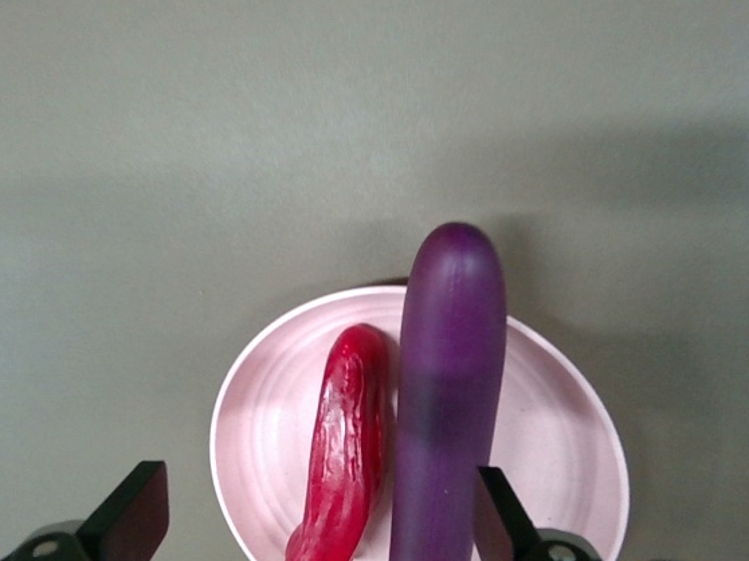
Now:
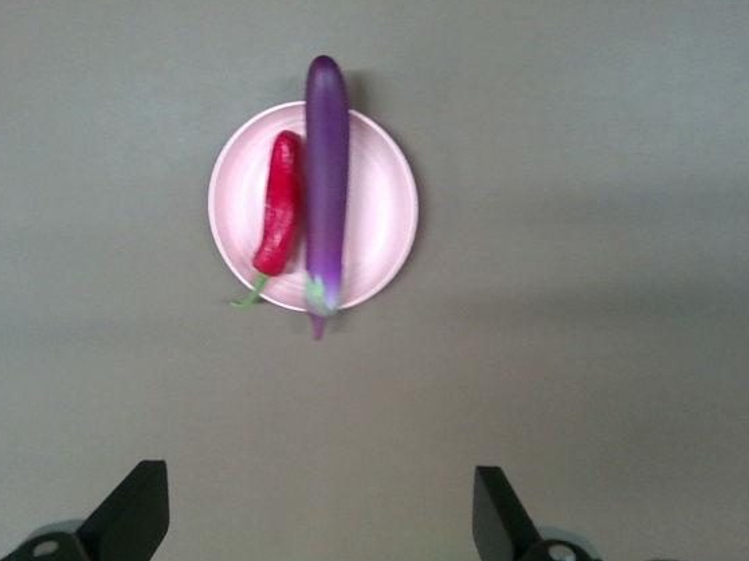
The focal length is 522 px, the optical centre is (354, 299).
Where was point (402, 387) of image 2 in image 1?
out of view
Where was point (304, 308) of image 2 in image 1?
out of view
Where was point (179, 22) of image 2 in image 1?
[170, 110]
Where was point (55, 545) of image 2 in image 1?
on the gripper
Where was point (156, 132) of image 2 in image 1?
[132, 296]
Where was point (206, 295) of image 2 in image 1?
[212, 558]
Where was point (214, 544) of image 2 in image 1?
out of view
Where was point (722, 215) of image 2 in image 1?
out of view
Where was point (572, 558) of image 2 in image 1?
on the gripper
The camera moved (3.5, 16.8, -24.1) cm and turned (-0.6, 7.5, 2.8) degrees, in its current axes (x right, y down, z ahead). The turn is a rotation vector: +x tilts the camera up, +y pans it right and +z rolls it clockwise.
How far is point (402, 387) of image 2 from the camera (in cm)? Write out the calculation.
In image 1: out of view, so can't triangulate
Depth ≈ 55.6 cm
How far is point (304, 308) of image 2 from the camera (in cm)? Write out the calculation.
In image 1: out of view, so can't triangulate
Depth ≈ 51.9 cm
